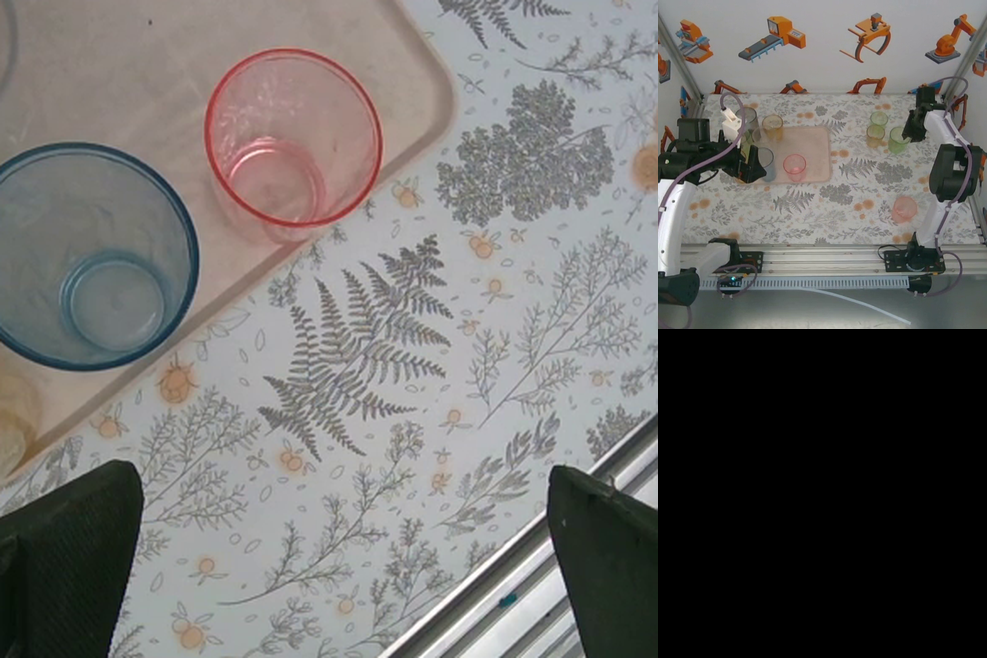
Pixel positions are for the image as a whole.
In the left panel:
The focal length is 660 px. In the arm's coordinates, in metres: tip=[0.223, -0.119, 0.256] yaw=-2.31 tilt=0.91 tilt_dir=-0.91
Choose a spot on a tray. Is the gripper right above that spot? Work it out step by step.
Tray: pixel (140, 73)
Going straight down, the gripper lands at: (254, 435)
Gap right in the image ≈ -0.068 m
Gap up in the image ≈ 0.208 m
Image right, in the arm's axes = (cos(yaw), sin(yaw)) = (cos(-2.31), sin(-2.31)) = (-0.674, -0.739)
Image up, in the arm's axes = (-sin(yaw), cos(yaw)) = (0.739, -0.674)
Move = gap right × image right + gap up × image up = -0.068 × (-0.674, -0.739) + 0.208 × (0.739, -0.674) = (0.200, -0.090) m
Goal = tip + move = (0.223, -0.119) + (0.200, -0.090) = (0.423, -0.209) m
Length of the move = √(0.200² + (-0.090)²) = 0.219 m
Lined up (within 0.02 m)? 0.219 ≥ 0.02, so no
